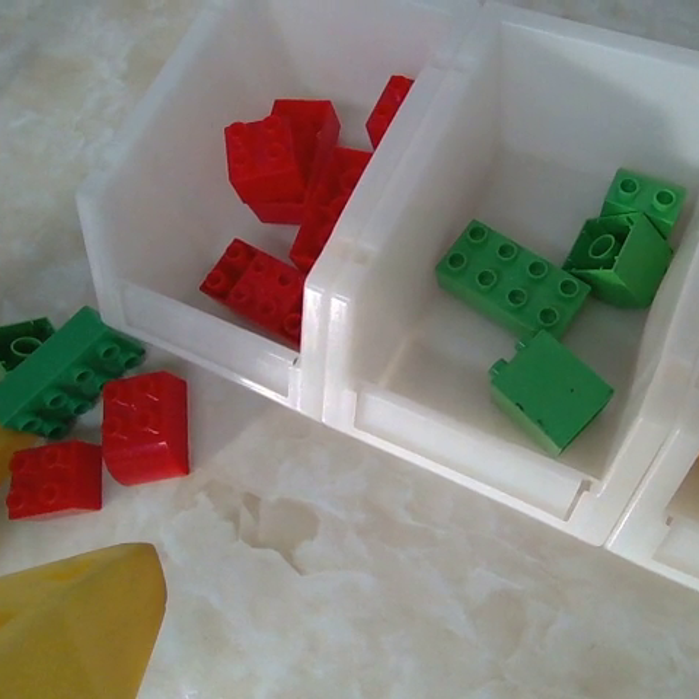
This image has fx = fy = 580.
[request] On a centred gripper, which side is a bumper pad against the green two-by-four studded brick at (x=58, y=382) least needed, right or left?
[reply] right
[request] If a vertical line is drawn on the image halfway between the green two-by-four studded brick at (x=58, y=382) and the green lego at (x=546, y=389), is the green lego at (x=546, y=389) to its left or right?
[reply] right
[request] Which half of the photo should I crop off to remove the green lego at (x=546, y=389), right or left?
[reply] right
